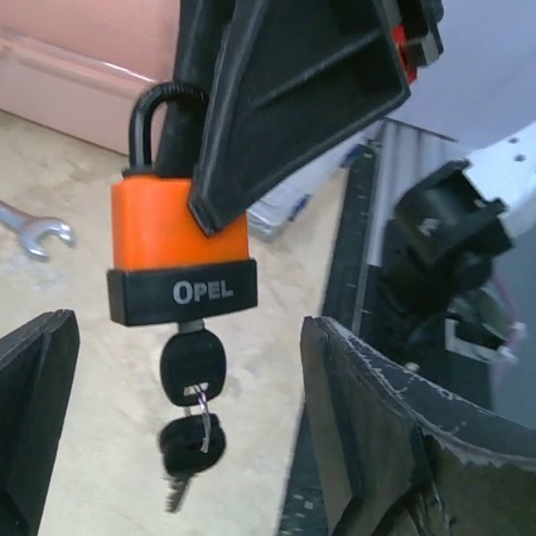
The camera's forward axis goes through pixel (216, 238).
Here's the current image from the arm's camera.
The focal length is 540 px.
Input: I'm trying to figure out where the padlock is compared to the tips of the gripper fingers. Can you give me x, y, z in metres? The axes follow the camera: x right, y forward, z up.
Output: (-0.002, 0.009, 0.024)
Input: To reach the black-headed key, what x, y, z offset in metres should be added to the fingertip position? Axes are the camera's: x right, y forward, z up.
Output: (0.001, 0.013, -0.014)
